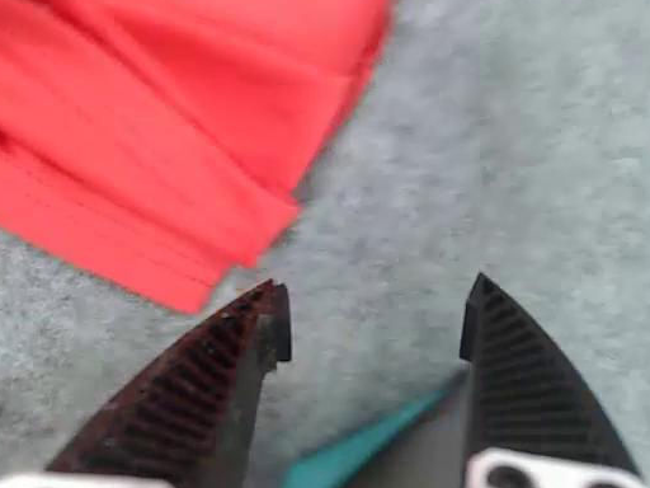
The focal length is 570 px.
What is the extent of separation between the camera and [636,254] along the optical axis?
0.267m

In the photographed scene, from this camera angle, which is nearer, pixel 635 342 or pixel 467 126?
pixel 467 126

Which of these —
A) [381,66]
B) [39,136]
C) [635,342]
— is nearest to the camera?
[39,136]

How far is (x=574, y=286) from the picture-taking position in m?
0.256

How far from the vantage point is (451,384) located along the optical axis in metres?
0.238

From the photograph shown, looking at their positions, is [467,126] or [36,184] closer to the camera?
[36,184]

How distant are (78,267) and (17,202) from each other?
0.085ft

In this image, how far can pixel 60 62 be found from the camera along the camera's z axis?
16.3cm

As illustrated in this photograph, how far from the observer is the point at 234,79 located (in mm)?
177

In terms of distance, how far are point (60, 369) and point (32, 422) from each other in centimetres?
1.9

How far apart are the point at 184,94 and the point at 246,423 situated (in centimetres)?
10.9

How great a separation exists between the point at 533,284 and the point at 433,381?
6.0cm

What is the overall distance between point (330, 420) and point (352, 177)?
0.307ft

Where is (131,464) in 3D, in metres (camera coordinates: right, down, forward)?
(-0.027, 0.031, 0.082)

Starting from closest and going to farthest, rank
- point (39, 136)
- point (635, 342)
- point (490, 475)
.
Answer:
point (490, 475) → point (39, 136) → point (635, 342)

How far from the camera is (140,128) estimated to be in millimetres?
173

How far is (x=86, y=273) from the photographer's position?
0.181m

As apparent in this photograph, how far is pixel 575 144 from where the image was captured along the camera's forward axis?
240 millimetres

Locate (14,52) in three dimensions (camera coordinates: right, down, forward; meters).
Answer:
(-0.086, -0.053, 0.159)

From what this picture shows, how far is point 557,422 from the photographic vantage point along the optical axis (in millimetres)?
88

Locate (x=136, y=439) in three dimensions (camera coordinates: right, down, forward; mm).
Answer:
(-28, 29, 87)

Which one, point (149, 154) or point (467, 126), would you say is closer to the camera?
point (149, 154)

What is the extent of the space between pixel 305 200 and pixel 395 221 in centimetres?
3.7
